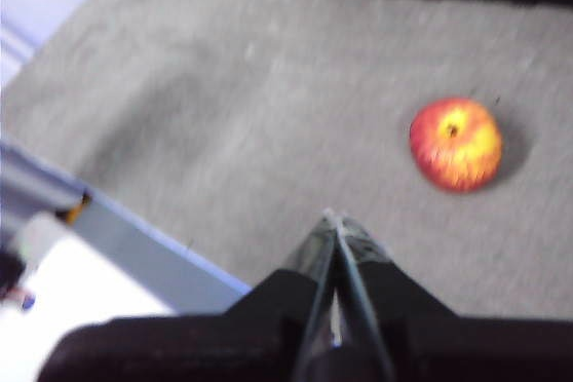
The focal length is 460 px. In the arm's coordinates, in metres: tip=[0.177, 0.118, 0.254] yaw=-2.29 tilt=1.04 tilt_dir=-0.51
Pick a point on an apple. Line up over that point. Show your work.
Apple: pixel (455, 141)
Spot straight below the gripper: (448, 375)
Error right in the picture: about 0.034 m
Error up in the picture: about 0.146 m
Picture right, in the arm's axes = (cos(yaw), sin(yaw)) = (cos(-2.29), sin(-2.29)) = (-0.659, -0.752)
Picture up, in the arm's axes = (-sin(yaw), cos(yaw)) = (0.752, -0.659)
Move = error right * picture right + error up * picture up = 0.034 * (-0.659, -0.752) + 0.146 * (0.752, -0.659) = (0.087, -0.122) m
New position = tip + move = (0.177, 0.118) + (0.087, -0.122) = (0.264, -0.004) m
Length of the move = sqrt(0.087^2 + (-0.122)^2) = 0.150 m
Lined up already (within 0.02 m)? 0.150 >= 0.02, so no
